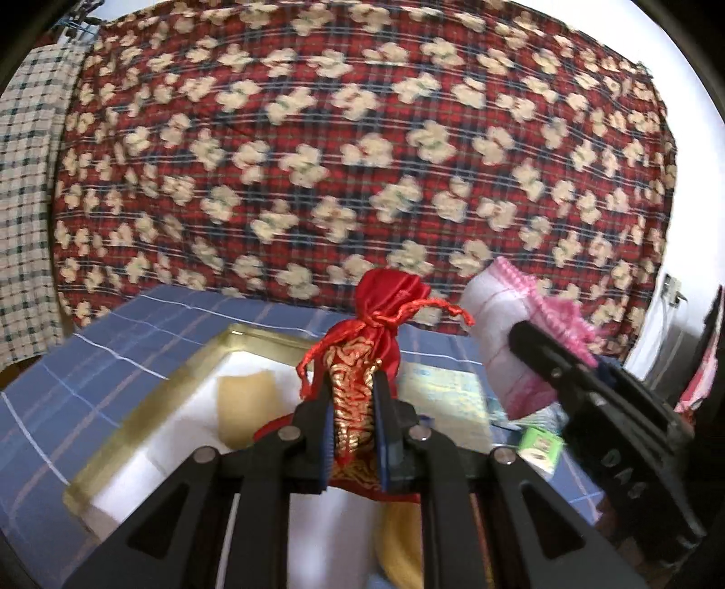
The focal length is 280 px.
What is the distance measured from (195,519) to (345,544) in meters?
0.159

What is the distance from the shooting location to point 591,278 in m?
0.450

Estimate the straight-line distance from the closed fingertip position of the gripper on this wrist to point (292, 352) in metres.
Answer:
0.208

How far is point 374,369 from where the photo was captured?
0.112 meters

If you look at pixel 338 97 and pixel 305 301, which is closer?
pixel 338 97

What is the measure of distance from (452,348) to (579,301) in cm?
35.0

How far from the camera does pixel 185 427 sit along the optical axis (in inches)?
8.03

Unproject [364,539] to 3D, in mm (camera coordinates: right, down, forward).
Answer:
(7, 164, 147)

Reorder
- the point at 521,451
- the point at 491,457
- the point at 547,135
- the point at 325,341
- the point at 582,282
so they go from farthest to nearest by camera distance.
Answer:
the point at 582,282, the point at 547,135, the point at 521,451, the point at 325,341, the point at 491,457

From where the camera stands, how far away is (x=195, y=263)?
1.632ft

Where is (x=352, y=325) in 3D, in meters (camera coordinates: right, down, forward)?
(-0.001, 0.007, 0.123)

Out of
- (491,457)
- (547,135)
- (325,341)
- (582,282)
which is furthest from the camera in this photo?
(582,282)

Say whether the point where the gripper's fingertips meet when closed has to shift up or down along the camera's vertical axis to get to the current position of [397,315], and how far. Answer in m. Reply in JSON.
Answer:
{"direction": "up", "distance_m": 0.032}

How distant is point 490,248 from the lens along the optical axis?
17.56 inches

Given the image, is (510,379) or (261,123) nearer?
(510,379)

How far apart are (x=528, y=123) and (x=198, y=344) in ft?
2.121

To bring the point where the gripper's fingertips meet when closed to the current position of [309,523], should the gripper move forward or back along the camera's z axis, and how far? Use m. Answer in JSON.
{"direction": "forward", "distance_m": 0.024}

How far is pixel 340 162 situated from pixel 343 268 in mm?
179

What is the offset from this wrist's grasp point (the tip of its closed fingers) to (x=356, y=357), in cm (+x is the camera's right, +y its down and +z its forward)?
(0.1, -1.6, -2.1)

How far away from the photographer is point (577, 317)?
105 mm

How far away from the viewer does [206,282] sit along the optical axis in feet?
1.701

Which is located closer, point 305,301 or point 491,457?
point 491,457

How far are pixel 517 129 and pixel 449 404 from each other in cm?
45.6

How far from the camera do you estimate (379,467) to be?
0.072 m

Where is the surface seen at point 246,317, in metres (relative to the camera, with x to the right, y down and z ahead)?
(-0.182, 0.013, 0.444)

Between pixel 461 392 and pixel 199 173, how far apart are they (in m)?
0.527

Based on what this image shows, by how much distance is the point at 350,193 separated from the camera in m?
0.411
